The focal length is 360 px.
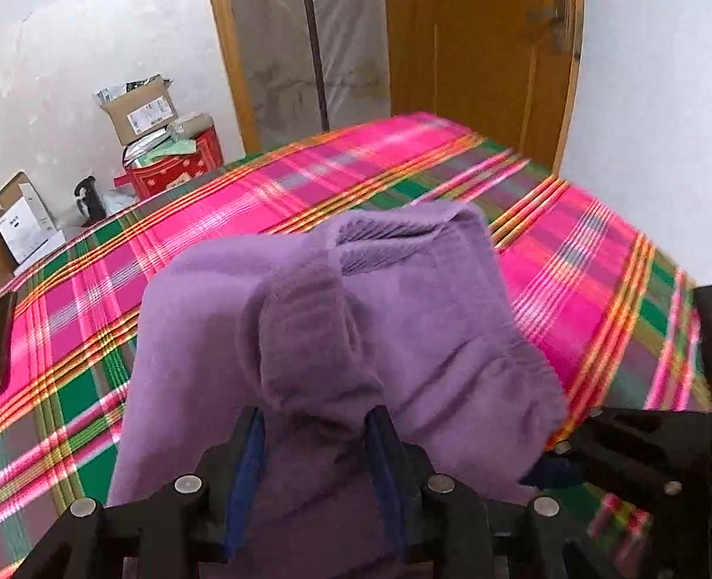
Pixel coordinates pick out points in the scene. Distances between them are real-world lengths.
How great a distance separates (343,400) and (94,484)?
0.182 m

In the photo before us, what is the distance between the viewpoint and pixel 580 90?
81.4 centimetres

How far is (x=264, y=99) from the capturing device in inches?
54.13

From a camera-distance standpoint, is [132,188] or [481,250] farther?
[132,188]

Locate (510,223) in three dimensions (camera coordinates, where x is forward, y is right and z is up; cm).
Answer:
(32.2, 15.0, 6.5)

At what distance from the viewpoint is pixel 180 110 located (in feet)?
3.286

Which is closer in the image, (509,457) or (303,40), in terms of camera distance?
(509,457)

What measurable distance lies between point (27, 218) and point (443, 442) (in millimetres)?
1288

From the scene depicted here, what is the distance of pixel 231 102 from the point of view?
3.566 feet

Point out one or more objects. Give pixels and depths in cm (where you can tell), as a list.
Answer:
- plaid bedspread [582, 274]: 27.3 cm
- purple fleece garment [395, 321]: 14.7 cm
- red tin [180, 163]: 87.6 cm
- wooden door [483, 29]

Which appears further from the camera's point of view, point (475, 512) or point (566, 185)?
point (566, 185)

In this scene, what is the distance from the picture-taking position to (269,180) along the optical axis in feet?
1.265

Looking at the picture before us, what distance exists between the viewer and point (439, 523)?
0.211 ft

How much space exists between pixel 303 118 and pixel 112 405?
1613 millimetres

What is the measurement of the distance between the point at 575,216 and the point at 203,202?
0.411 metres

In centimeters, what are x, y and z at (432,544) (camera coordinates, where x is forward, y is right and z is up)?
(6.0, 1.8, -5.2)

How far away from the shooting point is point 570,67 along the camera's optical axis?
0.698 metres

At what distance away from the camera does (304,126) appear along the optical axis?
5.153 ft
